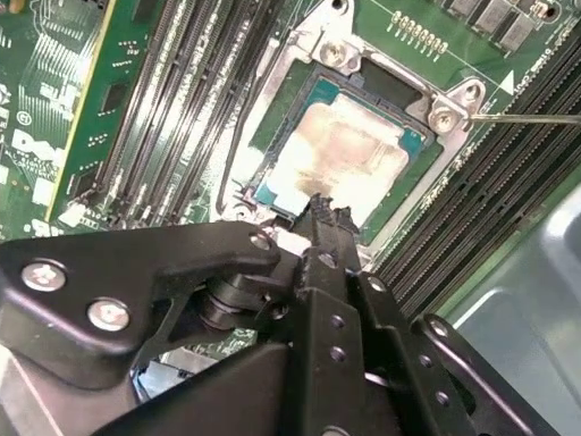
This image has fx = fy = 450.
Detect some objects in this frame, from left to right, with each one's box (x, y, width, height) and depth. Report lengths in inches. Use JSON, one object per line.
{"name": "thin metal rod", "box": [216, 76, 47, 139], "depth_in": 6.2}
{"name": "metal CPU socket", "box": [255, 79, 167, 147], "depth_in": 6.4}

